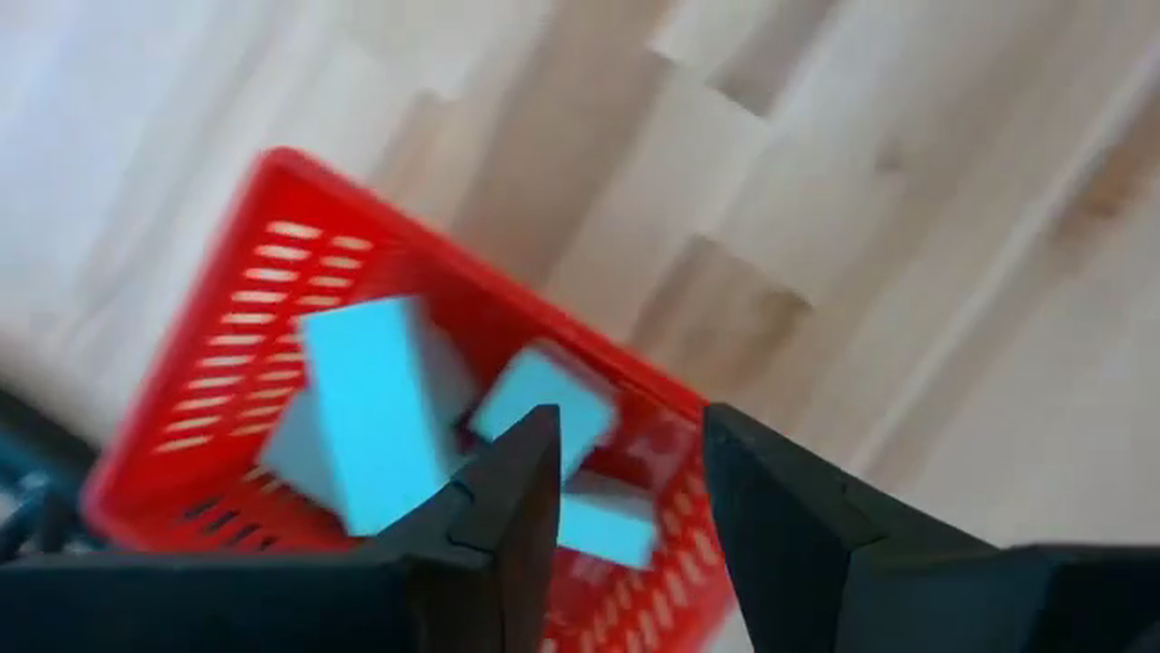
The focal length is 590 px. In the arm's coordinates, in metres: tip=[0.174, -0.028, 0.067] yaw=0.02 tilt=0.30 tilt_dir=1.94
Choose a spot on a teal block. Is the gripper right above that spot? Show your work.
Teal block: at (388, 378)
Where the gripper would land: (640, 400)
Gap right in the picture ~ -0.063 m
Gap up in the picture ~ 0.005 m
Picture right, in the arm's axes = (cos(yaw), sin(yaw)) = (cos(0.02), sin(0.02)) = (1.000, 0.020)
Picture up, in the arm's axes = (-sin(yaw), cos(yaw)) = (-0.020, 1.000)
Move = gap right * picture right + gap up * picture up = -0.063 * (1.000, 0.020) + 0.005 * (-0.020, 1.000) = (-0.063, 0.004) m
New position = tip + move = (0.174, -0.028) + (-0.063, 0.004) = (0.111, -0.024) m
Length of the move = sqrt((-0.063)**2 + 0.004**2) = 0.063 m
Lined up (within 0.02 m)? 0.063 >= 0.02, so no
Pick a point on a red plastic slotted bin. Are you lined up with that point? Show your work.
Red plastic slotted bin: at (319, 251)
Where the gripper would land: (640, 400)
Gap right in the picture ~ -0.092 m
Gap up in the picture ~ 0.039 m
Picture right, in the arm's axes = (cos(yaw), sin(yaw)) = (cos(0.02), sin(0.02)) = (1.000, 0.020)
Picture up, in the arm's axes = (-sin(yaw), cos(yaw)) = (-0.020, 1.000)
Move = gap right * picture right + gap up * picture up = -0.092 * (1.000, 0.020) + 0.039 * (-0.020, 1.000) = (-0.093, 0.037) m
New position = tip + move = (0.174, -0.028) + (-0.093, 0.037) = (0.081, 0.009) m
Length of the move = sqrt((-0.093)**2 + 0.037**2) = 0.100 m
Lined up (within 0.02 m)? 0.100 >= 0.02, so no
